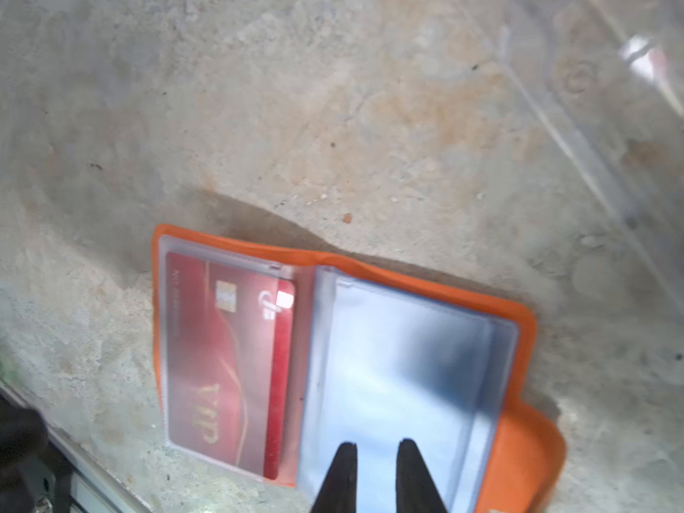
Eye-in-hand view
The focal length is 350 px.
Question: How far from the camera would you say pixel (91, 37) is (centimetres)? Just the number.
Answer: 18

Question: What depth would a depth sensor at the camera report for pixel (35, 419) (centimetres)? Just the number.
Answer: 12

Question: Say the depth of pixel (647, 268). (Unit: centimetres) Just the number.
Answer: 9

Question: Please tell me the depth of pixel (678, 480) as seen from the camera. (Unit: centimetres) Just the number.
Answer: 9

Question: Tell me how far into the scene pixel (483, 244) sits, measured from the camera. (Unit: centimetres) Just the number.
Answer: 11

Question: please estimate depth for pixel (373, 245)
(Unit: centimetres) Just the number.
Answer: 13

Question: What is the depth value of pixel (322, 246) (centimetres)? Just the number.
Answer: 14

